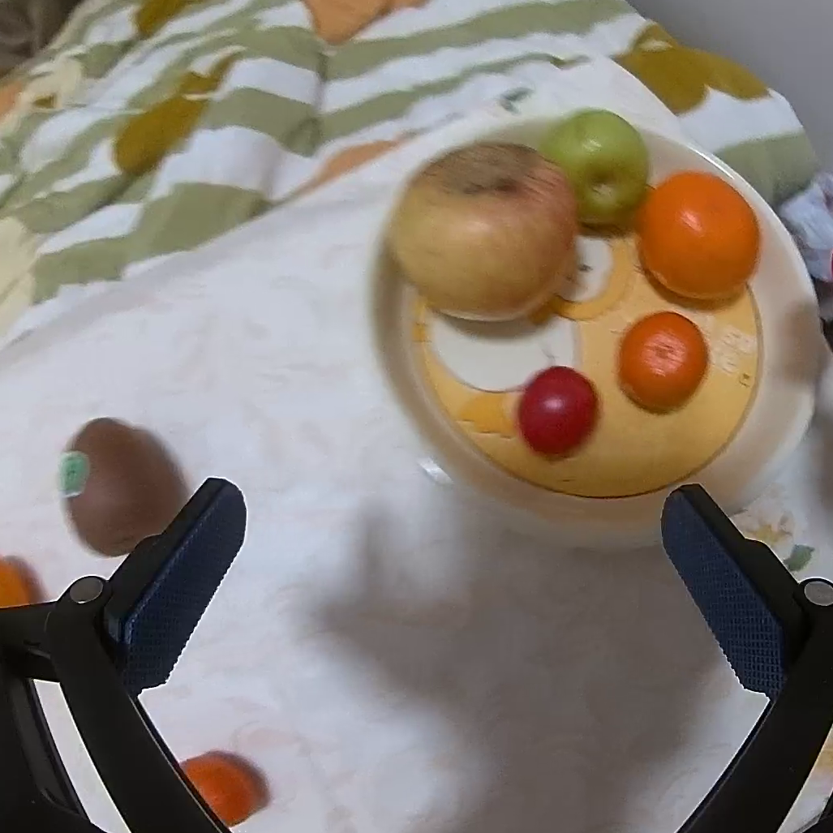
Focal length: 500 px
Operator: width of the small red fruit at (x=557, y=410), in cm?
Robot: 3.0 cm
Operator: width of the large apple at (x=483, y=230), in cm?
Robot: 7.0 cm
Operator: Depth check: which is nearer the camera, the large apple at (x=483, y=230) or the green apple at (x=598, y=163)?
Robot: the large apple
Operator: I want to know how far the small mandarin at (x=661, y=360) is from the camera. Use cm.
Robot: 17.5 cm
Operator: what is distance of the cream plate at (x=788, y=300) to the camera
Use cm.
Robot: 19.2 cm
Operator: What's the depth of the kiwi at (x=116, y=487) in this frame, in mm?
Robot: 159 mm
